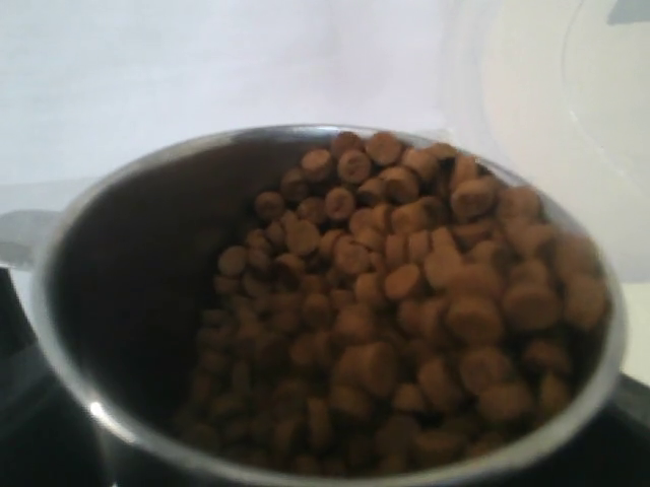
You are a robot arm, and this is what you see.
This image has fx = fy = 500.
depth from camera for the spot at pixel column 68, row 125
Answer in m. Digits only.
0.266

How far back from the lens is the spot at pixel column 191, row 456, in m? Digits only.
0.054

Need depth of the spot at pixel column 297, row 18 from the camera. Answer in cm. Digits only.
31.0

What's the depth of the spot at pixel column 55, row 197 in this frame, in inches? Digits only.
10.5

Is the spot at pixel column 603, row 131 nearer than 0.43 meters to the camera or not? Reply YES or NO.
YES.

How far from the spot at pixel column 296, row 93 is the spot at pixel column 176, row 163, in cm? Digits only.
21.6

